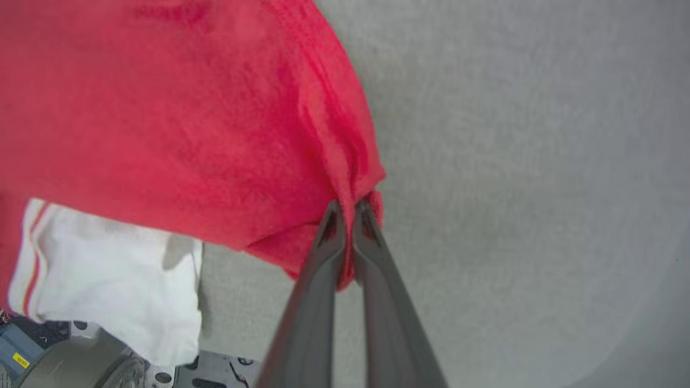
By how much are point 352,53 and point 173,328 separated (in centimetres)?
19.7

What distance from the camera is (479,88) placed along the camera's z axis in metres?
0.14

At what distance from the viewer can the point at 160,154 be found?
0.427ft

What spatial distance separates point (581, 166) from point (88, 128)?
27.9 centimetres

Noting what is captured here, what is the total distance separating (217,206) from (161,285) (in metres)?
0.07

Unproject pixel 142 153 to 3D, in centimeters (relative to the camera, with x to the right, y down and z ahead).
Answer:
(-10.1, -1.8, 13.0)

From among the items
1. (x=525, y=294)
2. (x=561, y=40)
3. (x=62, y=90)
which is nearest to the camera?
(x=62, y=90)

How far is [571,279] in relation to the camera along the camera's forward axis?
0.18 m

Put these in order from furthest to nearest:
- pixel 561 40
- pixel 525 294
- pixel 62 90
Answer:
pixel 525 294 → pixel 561 40 → pixel 62 90

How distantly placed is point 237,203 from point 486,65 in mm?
152

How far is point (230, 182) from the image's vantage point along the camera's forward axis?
13.5cm

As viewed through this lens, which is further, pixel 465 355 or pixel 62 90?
pixel 465 355

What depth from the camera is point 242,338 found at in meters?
0.18

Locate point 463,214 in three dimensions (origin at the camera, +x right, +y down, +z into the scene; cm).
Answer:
(7.4, 1.5, 16.0)

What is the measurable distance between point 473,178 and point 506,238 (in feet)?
0.16

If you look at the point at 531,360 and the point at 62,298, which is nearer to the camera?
the point at 62,298

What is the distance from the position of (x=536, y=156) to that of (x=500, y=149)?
0.081 ft

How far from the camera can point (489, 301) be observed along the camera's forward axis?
178mm

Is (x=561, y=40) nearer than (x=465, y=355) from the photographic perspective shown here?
Yes

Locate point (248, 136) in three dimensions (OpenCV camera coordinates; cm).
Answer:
(-4.7, -2.7, 13.1)

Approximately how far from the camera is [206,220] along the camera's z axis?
138 mm

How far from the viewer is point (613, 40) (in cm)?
14.5

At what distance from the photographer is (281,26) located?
0.12 m
